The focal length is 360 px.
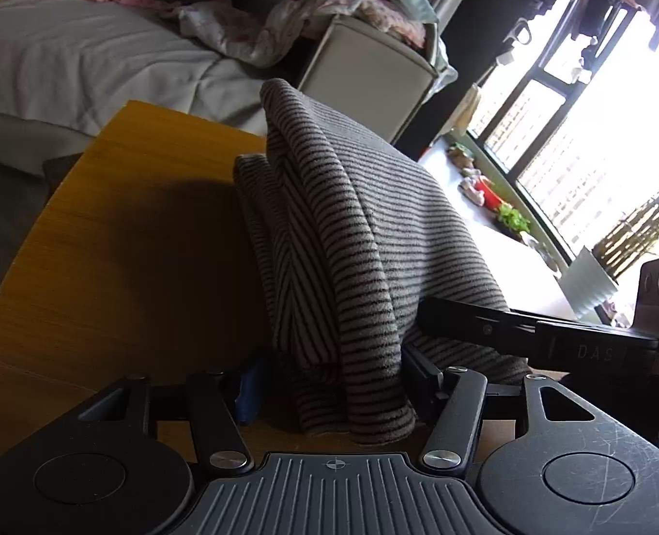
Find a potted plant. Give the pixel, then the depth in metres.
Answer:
(595, 277), 1.442 metres

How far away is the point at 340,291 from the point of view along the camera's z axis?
4.86 inches

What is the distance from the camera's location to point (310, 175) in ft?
0.424

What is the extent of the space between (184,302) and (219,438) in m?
0.112

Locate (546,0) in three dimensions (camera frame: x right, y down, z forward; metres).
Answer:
(1.499, -1.853, 1.648)

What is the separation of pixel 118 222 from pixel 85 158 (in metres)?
0.069

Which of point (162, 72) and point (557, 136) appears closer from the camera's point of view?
point (162, 72)

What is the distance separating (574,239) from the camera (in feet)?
6.905

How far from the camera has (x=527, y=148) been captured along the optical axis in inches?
102.64

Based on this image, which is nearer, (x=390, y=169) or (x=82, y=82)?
(x=390, y=169)

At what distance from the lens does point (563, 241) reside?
2122 mm

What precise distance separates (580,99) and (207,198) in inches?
120.90

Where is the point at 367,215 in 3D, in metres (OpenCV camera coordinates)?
(0.015, -0.021, 0.145)

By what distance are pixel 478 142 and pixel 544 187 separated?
98.2 cm

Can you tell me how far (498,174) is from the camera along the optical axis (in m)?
2.730

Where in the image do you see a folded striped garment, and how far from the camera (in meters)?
[347,248], 0.125 meters

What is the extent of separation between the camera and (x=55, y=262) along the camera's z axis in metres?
0.142

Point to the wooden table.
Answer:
[130,257]

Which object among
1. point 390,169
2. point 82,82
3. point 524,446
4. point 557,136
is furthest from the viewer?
point 557,136

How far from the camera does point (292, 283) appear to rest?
0.130m
